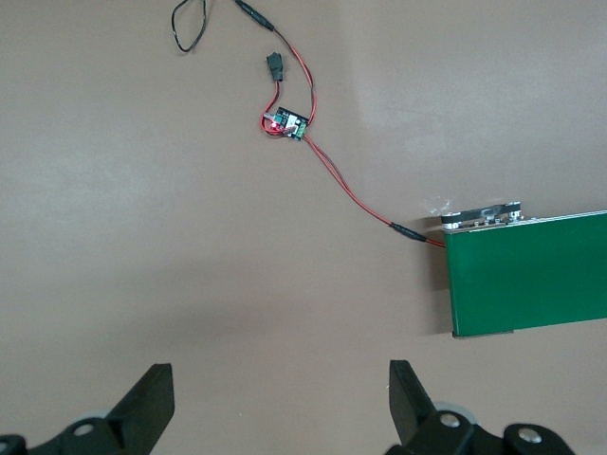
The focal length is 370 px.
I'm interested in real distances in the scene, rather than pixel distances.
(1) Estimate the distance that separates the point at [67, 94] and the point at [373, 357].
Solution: 63.0 centimeters
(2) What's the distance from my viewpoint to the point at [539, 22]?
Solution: 52.6 centimeters
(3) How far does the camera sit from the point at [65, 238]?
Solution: 58.3 centimeters
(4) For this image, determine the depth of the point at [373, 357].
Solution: 59.6 centimeters
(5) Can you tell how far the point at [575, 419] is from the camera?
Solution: 60.1 centimeters
